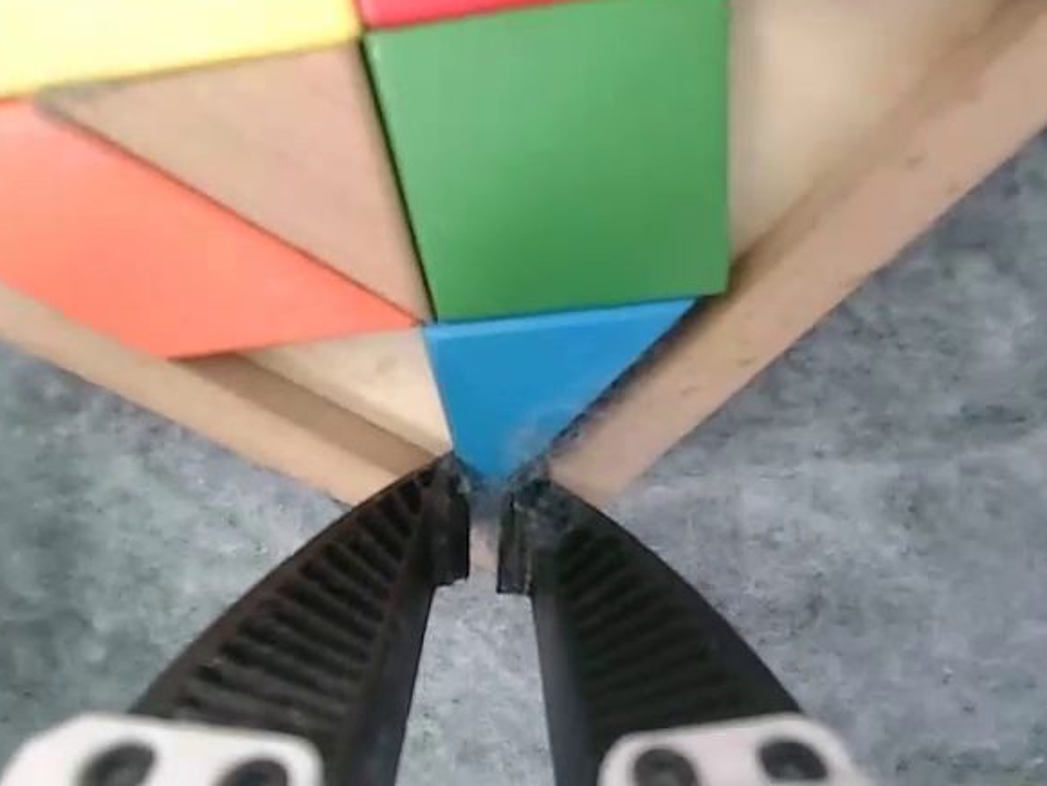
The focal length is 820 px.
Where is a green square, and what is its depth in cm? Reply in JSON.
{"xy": [557, 132], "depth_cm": 9.4}
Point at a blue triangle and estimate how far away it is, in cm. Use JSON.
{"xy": [518, 379], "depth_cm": 11.6}
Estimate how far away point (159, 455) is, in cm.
13.2
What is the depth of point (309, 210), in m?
0.104
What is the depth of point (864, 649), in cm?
14.6
